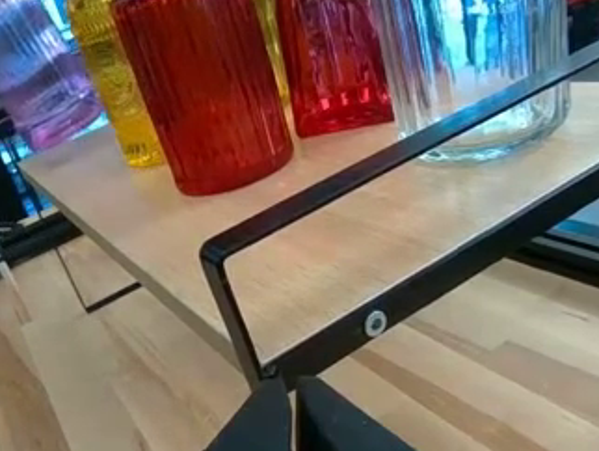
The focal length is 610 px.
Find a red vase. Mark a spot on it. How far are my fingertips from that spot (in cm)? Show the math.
Where the fingertips would meet: pixel (290, 405), depth ≈ 10.9 cm
Red vase: pixel (185, 12), depth ≈ 24.4 cm
Forward = object depth - fingertip depth = 24.4 - 10.9 = 13.5 cm
Right of the fingertips ≈ -3.0 cm
Down from the fingertips ≈ -13.6 cm
Total distance = √(forward² + right² + down²) = √(13.5² + (-3.0)² + (-13.6)²) = 19.4 cm
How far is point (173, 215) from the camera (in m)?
0.270
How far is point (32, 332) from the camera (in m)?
0.555
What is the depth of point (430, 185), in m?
0.211
